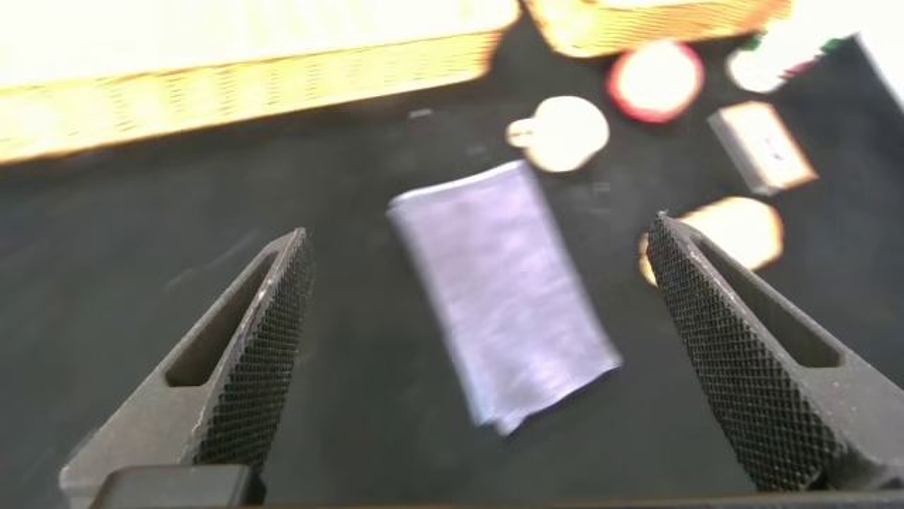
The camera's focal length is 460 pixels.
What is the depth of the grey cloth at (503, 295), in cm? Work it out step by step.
Actual size ~ 17.7 cm
Edge pixels: (450, 183), (553, 401)
Size in the image = sqrt((553 - 450)**2 + (401 - 183)**2) = 241 px
Depth = focal length * actual size / size in the image = 460 * 17.7 / 241 = 33.8 cm
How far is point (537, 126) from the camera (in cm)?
37.6
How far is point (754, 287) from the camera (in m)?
0.092
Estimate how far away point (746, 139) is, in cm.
47.9
